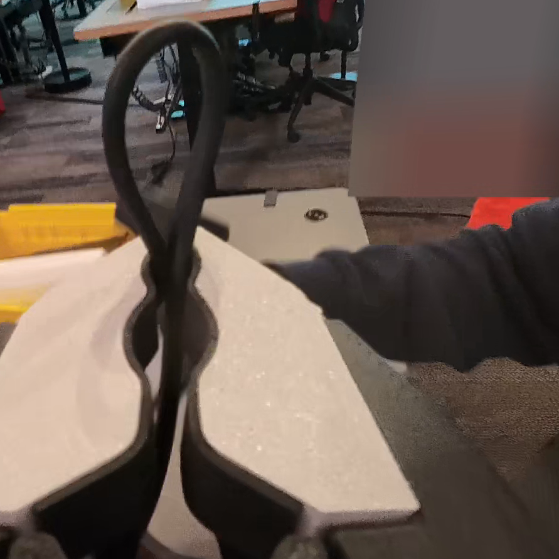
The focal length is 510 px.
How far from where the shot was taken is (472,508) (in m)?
0.07

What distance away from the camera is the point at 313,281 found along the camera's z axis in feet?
1.36

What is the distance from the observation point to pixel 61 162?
2.63 metres

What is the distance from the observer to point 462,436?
8.0 centimetres

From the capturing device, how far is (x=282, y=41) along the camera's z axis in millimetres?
2488

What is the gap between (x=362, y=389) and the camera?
85 millimetres

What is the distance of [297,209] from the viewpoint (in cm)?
81.5

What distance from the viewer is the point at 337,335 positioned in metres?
0.10
